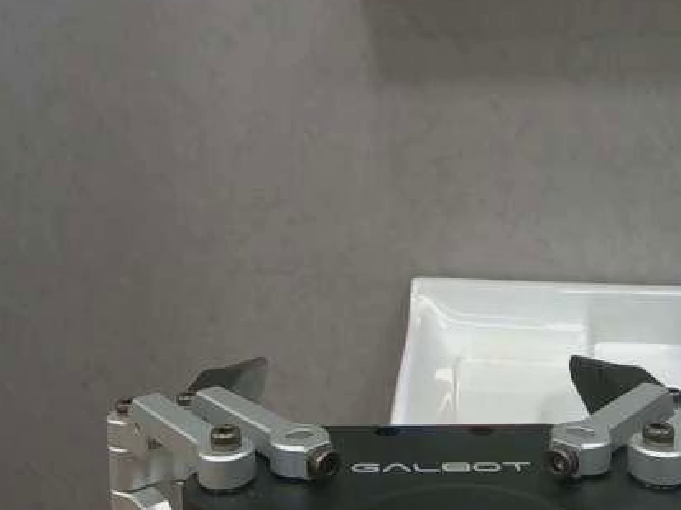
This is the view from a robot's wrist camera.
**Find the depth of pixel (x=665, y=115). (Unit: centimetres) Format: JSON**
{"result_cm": 71.0}

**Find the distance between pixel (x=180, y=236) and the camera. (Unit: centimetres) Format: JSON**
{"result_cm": 85.5}

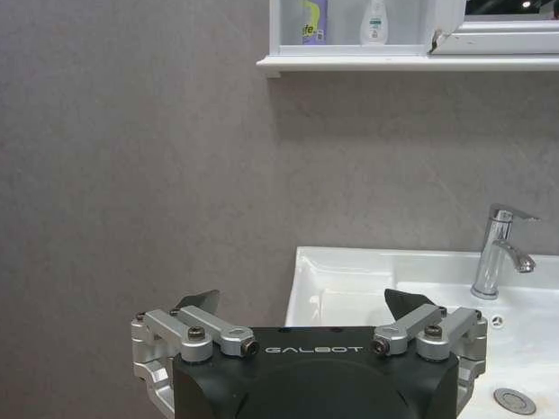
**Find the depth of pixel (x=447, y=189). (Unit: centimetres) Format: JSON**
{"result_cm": 75.2}

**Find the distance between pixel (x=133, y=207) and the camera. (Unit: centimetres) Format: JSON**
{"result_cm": 84.1}

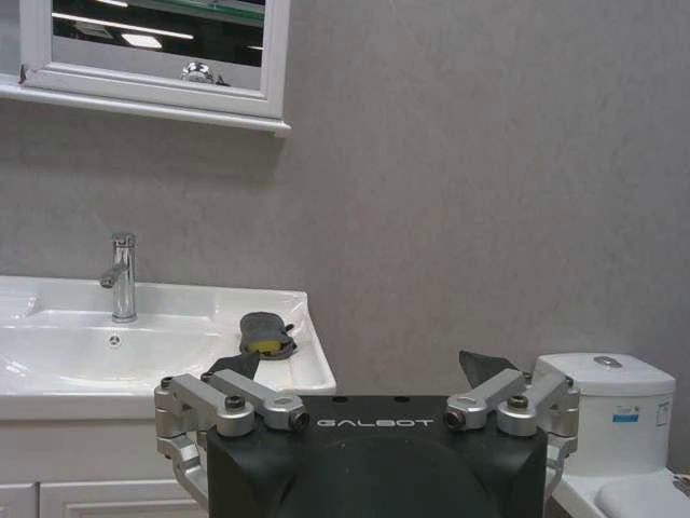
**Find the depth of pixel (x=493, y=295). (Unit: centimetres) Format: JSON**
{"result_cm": 116.2}

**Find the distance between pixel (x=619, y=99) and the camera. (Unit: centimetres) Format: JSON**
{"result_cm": 113.3}

